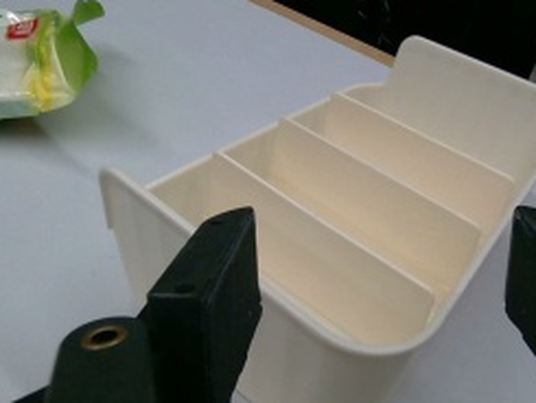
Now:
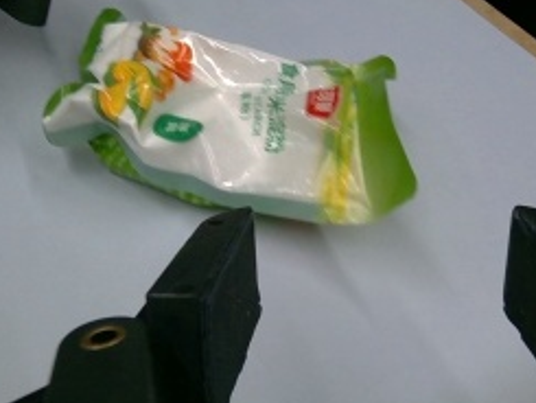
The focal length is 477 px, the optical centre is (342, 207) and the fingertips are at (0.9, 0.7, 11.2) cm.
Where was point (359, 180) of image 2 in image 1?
[60, 76]
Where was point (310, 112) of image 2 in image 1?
[9, 37]
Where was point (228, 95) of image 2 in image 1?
out of view
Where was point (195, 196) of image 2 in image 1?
out of view
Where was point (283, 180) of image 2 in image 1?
out of view
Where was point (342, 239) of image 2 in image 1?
[66, 134]
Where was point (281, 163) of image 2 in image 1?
out of view
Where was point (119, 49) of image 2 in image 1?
out of view
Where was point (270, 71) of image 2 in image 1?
out of view
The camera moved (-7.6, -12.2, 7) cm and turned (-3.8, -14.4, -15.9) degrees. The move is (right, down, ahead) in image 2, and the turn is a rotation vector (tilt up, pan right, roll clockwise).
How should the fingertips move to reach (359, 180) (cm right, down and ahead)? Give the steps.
Same point in image 1: (60, 76)
Lens distortion: small
Without the rotation = (60, 76) rotated by (3.8, 14.4, 15.9) degrees = (243, 4)
Parallax in y = 4 - 180 = -176 px
Pixels from centre = 4 - 207 = -203 px
Depth = (focal length * move down - pixels from centre * move ahead) / parallax = (477 * (-12.2) - (-203) * 7) / (-176) = (-5819.4 - (-1421)) / (-176) = -4398.4 / (-176) = 25.0 cm
Right of the camera = (x - centre x) * depth / focal length = (359 - 342) * 25.0 / 477 = 0.9 cm
Down from the camera = (y - centre y) * depth / focal length = (180 - 207) * 25.0 / 477 = -1.4 cm
From the fingertips = (right, down, depth) - fingertips = (0.9, -1.4, 25.0) - (0.9, 0.7, 11.2) = (0.0, -2.1, 13.8) cm
Between the fingers? no
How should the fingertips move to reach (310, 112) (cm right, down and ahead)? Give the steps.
Same point in image 1: (9, 37)
Lens distortion: small
Without the rotation = (9, 37) rotated by (3.8, 14.4, 15.9) degrees = (211, -40)
Parallax in y = -40 - 112 = -152 px
Pixels from centre = -40 - 207 = -247 px
Depth = (focal length * move down - pixels from centre * move ahead) / parallax = (477 * (-12.2) - (-247) * 7) / (-152) = (-5819.4 - (-1729)) / (-152) = -4090.4 / (-152) = 26.9 cm
Right of the camera = (x - centre x) * depth / focal length = (310 - 342) * 26.9 / 477 = -1.8 cm
Down from the camera = (y - centre y) * depth / focal length = (112 - 207) * 26.9 / 477 = -5.4 cm
From the fingertips = (right, down, depth) - fingertips = (-1.8, -5.4, 26.9) - (0.9, 0.7, 11.2) = (-2.7, -6.1, 15.7) cm
Between the fingers? no
